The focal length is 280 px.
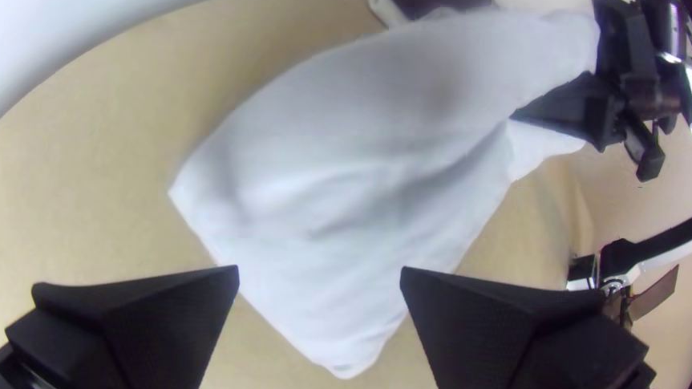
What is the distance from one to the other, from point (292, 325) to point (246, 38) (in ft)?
0.90

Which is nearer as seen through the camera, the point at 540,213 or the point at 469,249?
the point at 469,249

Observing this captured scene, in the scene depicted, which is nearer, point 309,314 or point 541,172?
point 309,314

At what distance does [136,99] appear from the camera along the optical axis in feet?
0.59

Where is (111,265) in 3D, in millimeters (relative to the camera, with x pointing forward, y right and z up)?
(137, -163, -50)

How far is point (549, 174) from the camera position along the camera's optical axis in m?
0.43

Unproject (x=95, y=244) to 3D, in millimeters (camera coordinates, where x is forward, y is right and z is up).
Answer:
(136, -178, -35)

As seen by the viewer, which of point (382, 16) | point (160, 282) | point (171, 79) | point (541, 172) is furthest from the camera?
point (541, 172)

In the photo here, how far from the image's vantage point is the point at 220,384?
5.67 inches

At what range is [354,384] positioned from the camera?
181mm

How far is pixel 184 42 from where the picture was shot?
8.45 inches

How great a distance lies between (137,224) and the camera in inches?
6.12

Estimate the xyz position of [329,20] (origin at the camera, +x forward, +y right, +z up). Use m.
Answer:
(0.304, -0.015, 0.223)

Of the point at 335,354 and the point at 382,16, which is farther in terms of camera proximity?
the point at 382,16

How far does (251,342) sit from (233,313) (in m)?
0.02

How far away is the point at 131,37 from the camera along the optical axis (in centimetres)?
19.1

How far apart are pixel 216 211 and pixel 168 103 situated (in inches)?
4.37

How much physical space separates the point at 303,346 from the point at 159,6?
49.7 centimetres

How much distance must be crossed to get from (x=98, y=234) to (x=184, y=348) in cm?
15.5

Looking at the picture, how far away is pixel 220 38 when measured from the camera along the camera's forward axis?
0.23m

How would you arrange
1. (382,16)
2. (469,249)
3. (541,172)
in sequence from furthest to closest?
(541,172), (382,16), (469,249)

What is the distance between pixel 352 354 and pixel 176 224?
0.16 metres

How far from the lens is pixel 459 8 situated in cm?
33.5
